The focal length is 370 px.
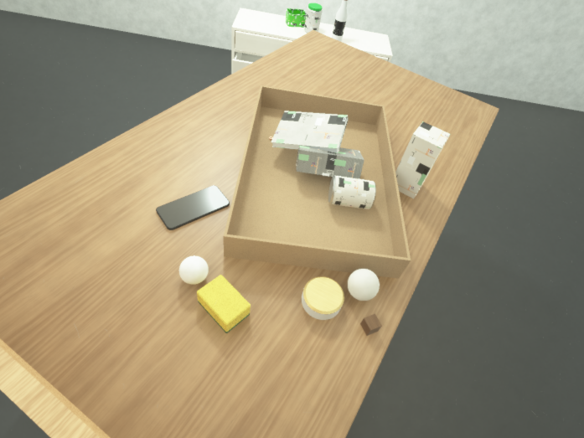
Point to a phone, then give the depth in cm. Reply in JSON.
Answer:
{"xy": [192, 207], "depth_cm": 88.6}

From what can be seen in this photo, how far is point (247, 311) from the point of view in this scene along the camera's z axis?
71.9 centimetres

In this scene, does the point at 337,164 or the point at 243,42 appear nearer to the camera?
the point at 337,164

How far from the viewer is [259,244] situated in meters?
0.774

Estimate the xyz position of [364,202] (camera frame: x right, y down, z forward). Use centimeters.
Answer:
(18.1, -4.2, 91.5)

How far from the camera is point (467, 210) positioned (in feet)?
7.094

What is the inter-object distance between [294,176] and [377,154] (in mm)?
290

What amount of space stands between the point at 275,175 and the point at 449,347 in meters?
1.161

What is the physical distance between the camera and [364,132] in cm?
118.3

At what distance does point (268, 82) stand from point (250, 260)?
2.483 ft

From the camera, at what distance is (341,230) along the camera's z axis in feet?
2.969

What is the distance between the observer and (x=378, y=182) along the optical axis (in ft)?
3.397

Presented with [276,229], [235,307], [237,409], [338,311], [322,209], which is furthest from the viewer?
[322,209]

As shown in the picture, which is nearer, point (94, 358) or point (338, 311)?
point (94, 358)

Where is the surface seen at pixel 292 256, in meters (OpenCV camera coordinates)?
(0.002, 0.082, 0.800)

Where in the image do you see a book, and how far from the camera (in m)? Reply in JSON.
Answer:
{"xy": [310, 131], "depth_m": 1.006}

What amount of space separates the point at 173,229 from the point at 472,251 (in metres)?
1.678

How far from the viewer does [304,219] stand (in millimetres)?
914

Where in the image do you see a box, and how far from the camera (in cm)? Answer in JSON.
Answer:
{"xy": [330, 162], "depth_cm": 95.7}

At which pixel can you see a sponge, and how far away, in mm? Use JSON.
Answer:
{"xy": [224, 303], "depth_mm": 704}

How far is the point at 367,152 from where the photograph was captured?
1120 millimetres
